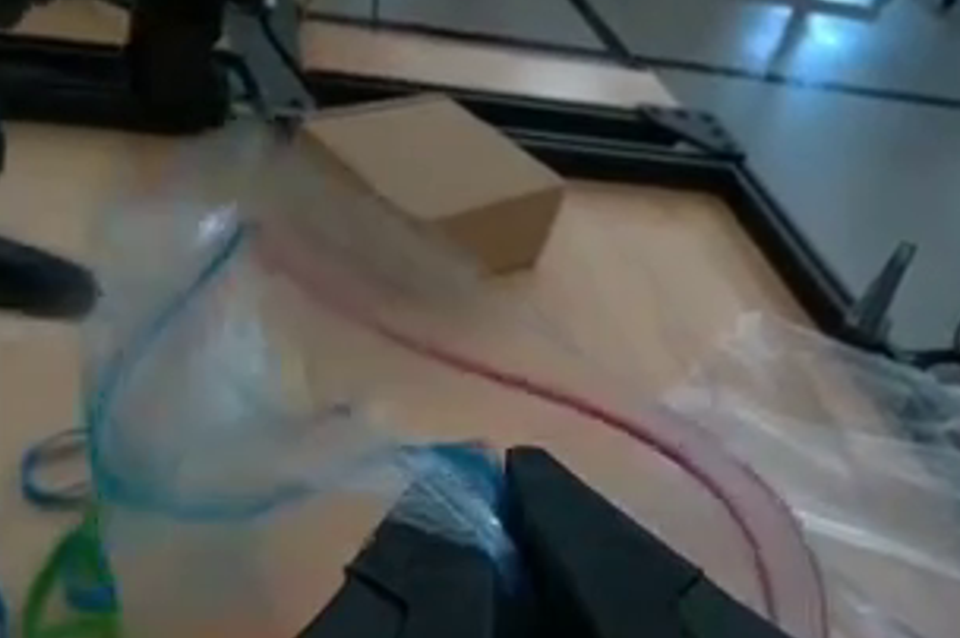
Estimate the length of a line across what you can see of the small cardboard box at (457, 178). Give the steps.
Physical span ≈ 12.8 cm
Edges: (352, 108), (549, 240)
Span in the image = √((549 − 352)² + (240 − 108)²) = 237 px
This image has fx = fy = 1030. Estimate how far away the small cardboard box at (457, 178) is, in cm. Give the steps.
Distance from the camera = focal length × physical span ÷ span in the image = 1030 × 12.8 ÷ 237 = 55.6 cm
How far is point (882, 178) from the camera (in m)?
2.67
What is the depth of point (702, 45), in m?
3.13
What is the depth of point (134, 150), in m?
0.58
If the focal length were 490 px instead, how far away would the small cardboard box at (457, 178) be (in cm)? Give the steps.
Distance from the camera = focal length × physical span ÷ span in the image = 490 × 12.8 ÷ 237 = 26.5 cm
